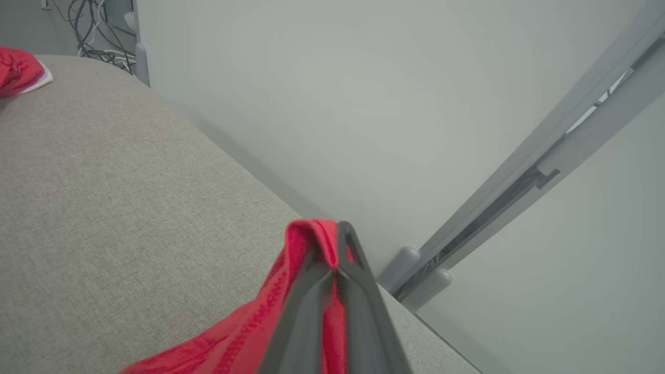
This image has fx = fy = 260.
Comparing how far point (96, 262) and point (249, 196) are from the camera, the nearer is point (96, 262).
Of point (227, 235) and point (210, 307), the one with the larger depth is point (227, 235).
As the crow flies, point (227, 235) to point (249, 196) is 66 mm.
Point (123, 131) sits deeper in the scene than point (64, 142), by 45 mm.
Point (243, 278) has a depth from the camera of 220 mm.
